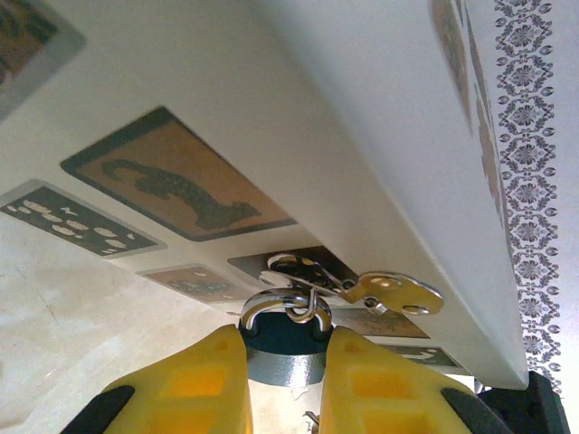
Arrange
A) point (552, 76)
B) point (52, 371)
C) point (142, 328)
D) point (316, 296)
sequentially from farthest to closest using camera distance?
point (552, 76) → point (142, 328) → point (52, 371) → point (316, 296)

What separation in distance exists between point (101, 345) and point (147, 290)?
2.3 cm

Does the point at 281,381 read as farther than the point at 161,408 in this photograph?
Yes

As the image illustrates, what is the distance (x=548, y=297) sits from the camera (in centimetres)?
53.6

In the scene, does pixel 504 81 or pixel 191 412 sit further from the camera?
pixel 504 81

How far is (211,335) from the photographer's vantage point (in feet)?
0.282

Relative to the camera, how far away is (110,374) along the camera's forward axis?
0.120 metres

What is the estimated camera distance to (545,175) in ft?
1.733

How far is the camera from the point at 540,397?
0.495 ft

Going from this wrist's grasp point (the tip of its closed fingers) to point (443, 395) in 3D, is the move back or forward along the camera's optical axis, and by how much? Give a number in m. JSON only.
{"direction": "back", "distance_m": 0.032}

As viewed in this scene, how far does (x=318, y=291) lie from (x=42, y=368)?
0.087 m

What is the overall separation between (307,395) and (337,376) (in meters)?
0.157

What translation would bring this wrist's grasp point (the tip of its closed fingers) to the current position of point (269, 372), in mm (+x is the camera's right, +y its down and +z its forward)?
(-4, 5, -3)

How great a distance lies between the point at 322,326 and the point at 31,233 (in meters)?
0.087

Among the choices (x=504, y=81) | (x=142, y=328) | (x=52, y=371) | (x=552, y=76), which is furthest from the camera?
(x=504, y=81)

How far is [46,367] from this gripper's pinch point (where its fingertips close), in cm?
7.3

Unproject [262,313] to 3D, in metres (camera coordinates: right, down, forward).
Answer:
(-0.005, 0.024, 0.092)

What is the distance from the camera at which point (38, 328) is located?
0.104m

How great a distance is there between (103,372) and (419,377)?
10.2 centimetres

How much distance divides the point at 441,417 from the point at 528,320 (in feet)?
2.062

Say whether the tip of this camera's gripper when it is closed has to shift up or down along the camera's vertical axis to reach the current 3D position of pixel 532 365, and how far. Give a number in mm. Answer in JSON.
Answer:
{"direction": "down", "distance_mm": 196}

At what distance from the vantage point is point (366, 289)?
0.238ft

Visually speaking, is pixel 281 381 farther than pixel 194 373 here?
Yes

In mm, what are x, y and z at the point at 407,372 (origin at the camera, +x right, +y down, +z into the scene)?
(24, 30, 70)

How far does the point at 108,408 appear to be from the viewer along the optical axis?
5.8 cm

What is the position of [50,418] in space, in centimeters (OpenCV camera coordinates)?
(-7.0, 6.0, 10.6)

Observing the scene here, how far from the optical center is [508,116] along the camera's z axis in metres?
0.552
